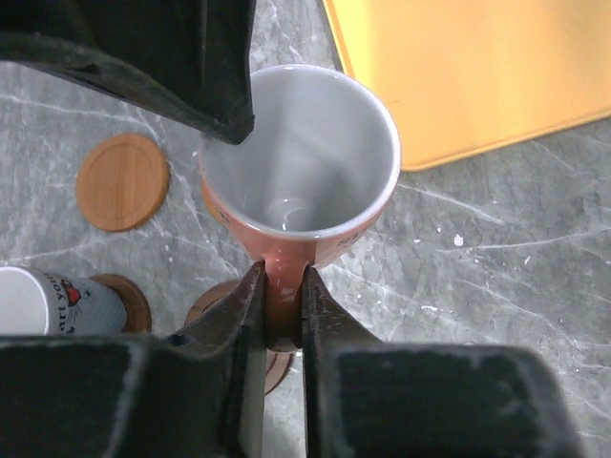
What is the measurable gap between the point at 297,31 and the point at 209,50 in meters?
0.255

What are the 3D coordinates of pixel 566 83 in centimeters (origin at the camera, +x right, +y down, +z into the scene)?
(19.0, -10.7, 26.8)

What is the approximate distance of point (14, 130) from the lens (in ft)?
1.219

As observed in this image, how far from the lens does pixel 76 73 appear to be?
7.5 centimetres

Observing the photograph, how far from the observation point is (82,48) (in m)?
0.060

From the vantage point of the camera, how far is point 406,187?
282mm

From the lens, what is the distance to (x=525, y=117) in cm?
26.9

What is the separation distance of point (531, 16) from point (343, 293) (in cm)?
25.5

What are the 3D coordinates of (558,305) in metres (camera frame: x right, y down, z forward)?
(0.170, 0.050, 0.247)

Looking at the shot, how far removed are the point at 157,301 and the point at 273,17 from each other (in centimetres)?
26.7

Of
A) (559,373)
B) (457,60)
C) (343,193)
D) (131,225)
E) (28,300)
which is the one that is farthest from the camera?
(131,225)

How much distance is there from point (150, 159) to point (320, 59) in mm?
170

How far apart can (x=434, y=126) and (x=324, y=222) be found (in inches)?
6.02

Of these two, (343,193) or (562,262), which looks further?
(562,262)

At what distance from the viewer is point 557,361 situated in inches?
9.52

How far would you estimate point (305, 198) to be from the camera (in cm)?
18.4

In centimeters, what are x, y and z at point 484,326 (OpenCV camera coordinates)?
(12.3, 6.5, 25.4)

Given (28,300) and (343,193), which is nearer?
(343,193)

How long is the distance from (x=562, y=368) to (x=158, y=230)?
0.316 metres

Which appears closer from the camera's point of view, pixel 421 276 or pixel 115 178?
pixel 421 276

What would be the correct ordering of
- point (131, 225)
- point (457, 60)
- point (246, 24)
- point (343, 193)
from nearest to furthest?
1. point (246, 24)
2. point (343, 193)
3. point (457, 60)
4. point (131, 225)

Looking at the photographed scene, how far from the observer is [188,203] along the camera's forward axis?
31.7cm

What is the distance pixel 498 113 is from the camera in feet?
0.898
